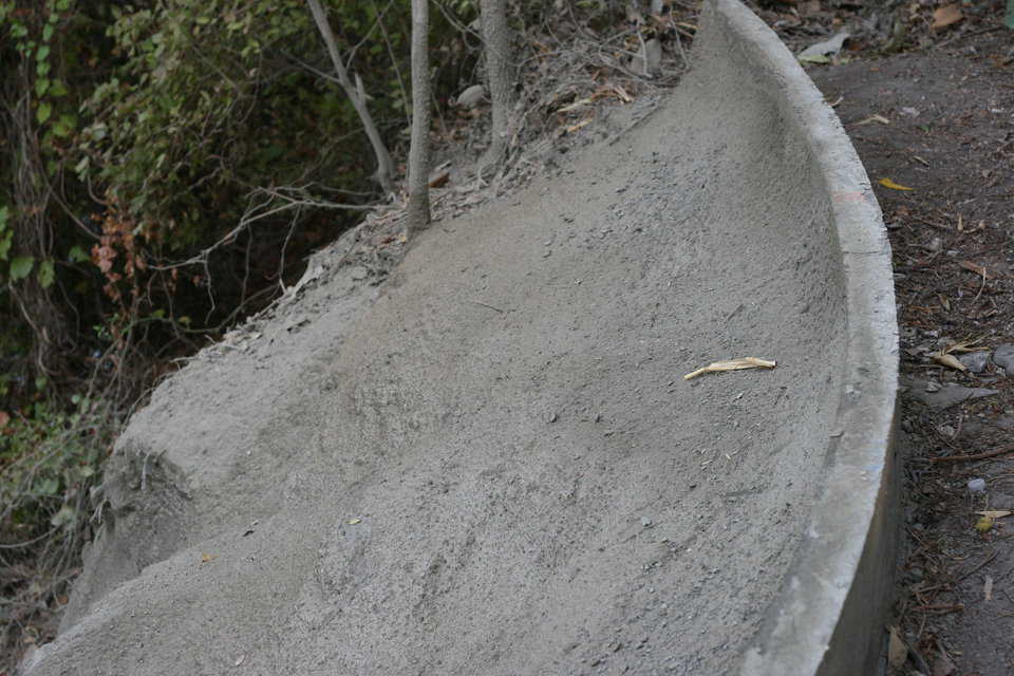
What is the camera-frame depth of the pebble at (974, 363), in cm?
258.0
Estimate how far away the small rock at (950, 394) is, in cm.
251.8
